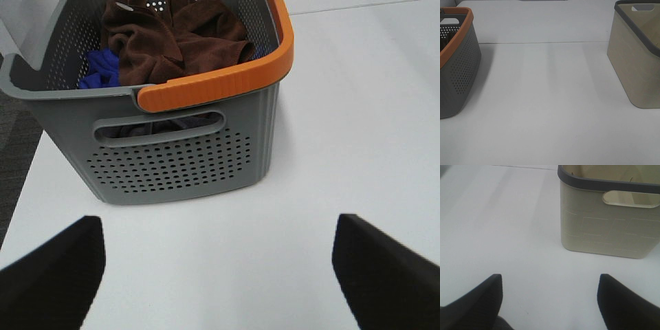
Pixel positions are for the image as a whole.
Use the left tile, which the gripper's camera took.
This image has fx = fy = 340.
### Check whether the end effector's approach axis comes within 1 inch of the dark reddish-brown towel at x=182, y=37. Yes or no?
no

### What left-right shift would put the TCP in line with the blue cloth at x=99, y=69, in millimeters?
160 millimeters to the left

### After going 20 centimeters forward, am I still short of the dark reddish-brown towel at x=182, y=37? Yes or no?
yes

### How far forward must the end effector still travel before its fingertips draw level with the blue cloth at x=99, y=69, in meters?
0.386 meters

